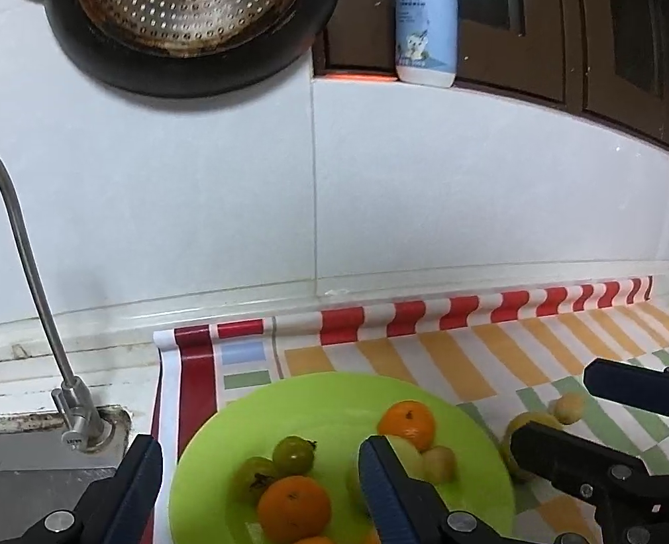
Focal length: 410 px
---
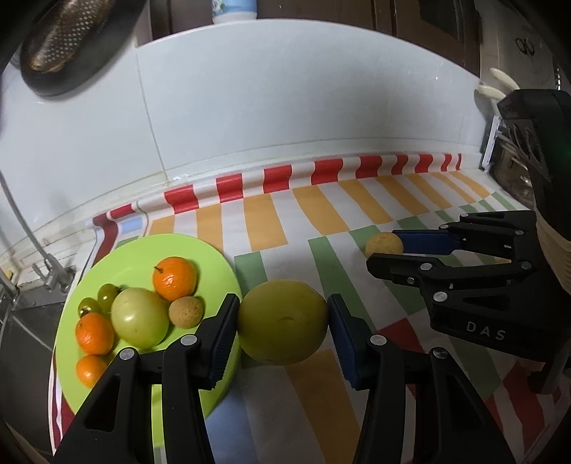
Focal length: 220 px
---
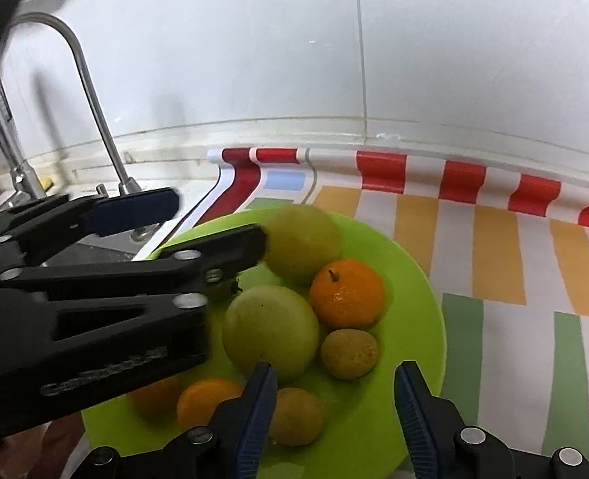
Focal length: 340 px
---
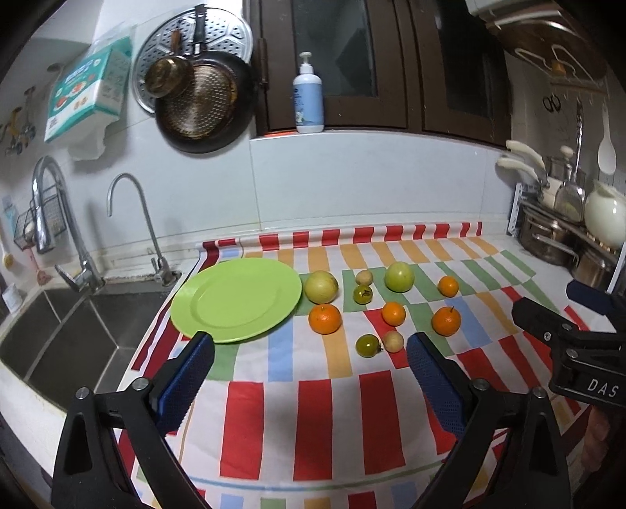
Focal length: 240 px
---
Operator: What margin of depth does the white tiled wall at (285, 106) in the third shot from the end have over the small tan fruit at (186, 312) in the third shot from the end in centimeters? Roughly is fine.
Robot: Roughly 10 centimeters.
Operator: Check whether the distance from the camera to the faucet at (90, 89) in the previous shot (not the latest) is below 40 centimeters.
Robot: Yep.
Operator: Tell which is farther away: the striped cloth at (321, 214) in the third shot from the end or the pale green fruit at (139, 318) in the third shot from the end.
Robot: The striped cloth.
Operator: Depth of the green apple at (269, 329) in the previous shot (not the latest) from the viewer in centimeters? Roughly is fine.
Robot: Roughly 15 centimeters.
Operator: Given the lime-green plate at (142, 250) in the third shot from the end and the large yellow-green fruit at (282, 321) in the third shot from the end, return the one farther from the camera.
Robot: The lime-green plate.
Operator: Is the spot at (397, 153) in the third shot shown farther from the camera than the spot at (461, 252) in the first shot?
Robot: Nope.
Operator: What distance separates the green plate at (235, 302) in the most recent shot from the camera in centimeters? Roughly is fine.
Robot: Roughly 38 centimeters.
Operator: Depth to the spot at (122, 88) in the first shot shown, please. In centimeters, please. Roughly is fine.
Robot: Roughly 27 centimeters.
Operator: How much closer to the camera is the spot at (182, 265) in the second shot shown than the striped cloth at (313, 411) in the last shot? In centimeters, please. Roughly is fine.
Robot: 4 centimeters.
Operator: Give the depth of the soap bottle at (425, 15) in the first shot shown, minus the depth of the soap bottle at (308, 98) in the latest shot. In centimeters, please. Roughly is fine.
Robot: -8 centimeters.
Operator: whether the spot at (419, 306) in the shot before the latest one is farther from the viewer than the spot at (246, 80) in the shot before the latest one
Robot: Nope.
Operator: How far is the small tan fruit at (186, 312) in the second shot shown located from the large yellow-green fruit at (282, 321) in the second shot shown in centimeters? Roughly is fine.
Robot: Roughly 9 centimeters.
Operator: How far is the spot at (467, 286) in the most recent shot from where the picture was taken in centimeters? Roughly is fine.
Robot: Roughly 37 centimeters.
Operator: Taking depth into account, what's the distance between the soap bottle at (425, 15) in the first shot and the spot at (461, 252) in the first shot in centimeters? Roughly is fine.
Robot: Roughly 25 centimeters.
